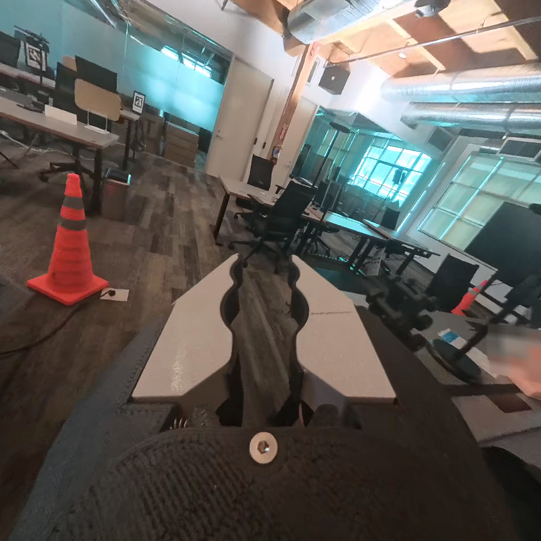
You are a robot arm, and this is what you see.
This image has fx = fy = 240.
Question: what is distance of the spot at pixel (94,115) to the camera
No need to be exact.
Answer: 8 feet

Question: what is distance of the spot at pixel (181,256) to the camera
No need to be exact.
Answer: 8 feet

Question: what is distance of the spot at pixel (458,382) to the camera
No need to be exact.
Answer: 3 feet

